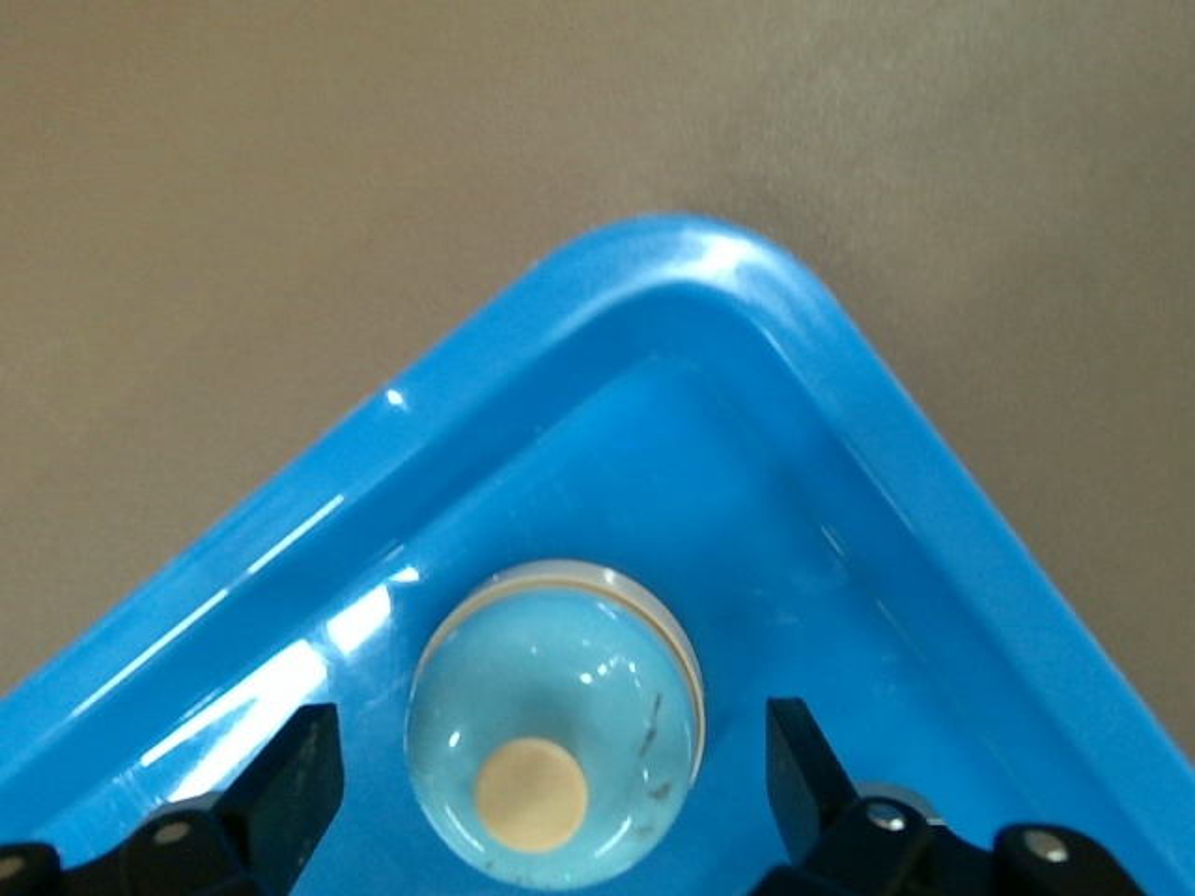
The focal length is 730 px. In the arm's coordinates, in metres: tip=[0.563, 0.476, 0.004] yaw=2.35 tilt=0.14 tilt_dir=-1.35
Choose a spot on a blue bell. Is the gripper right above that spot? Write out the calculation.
Blue bell: pixel (555, 734)
Spot straight below the gripper: (554, 713)
Error right in the image ≈ 0.006 m
Error up in the image ≈ 0.010 m (measured parallel to the ground, though from here the point appears below the landing spot)
Image right, in the arm's axes = (cos(yaw), sin(yaw)) = (cos(2.35), sin(2.35)) = (-0.703, 0.711)
Image up, in the arm's axes = (-sin(yaw), cos(yaw)) = (-0.711, -0.703)
Move = error right * image right + error up * image up = 0.006 * (-0.703, 0.711) + 0.010 * (-0.711, -0.703) = (-0.011, -0.003) m
Goal = tip + move = (0.563, 0.476) + (-0.011, -0.003) = (0.552, 0.473) m
Distance to move = sqrt((-0.011)^2 + (-0.003)^2) = 0.011 m
Lined up (within 0.02 m)? 0.011 < 0.02, so yes
